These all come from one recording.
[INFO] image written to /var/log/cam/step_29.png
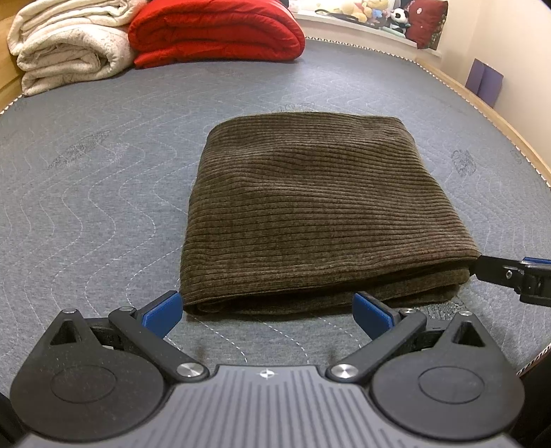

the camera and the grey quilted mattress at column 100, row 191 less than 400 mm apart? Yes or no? yes
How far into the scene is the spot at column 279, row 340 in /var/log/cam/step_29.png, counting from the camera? roughly 193 mm
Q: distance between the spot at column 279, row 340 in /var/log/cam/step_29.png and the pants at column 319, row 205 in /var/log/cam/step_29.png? roughly 114 mm
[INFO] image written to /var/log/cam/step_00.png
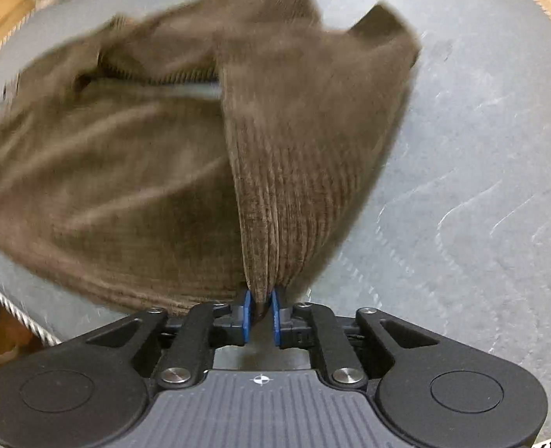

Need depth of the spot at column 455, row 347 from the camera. roughly 63 mm
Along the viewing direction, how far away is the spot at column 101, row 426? roughly 36 mm
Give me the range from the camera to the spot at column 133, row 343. roughly 69 mm
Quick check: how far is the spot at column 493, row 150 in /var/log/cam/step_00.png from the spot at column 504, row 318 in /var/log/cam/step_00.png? roughly 194 mm
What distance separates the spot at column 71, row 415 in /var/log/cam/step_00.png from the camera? roughly 36 mm
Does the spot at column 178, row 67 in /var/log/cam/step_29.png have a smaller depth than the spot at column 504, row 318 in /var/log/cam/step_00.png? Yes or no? no
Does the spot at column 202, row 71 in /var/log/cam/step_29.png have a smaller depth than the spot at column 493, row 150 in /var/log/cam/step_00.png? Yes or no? no
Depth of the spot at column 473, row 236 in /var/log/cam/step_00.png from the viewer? roughly 239 mm
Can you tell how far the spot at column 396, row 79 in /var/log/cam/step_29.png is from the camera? roughly 689 mm
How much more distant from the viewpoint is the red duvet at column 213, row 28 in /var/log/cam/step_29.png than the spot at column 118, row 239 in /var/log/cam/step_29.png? roughly 351 mm
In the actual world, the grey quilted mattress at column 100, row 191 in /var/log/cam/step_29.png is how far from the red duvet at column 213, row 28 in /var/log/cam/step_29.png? roughly 617 mm
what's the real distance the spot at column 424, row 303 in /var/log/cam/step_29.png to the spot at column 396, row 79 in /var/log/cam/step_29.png roughly 767 mm
